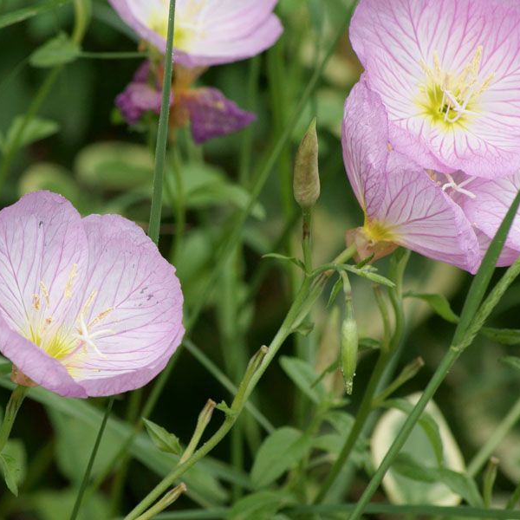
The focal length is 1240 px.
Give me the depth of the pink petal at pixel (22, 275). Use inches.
11.0 in
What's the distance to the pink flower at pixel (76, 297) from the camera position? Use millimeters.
286 mm
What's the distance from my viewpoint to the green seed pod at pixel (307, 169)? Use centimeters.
26.6 cm
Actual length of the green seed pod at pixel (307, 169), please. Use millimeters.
20 mm
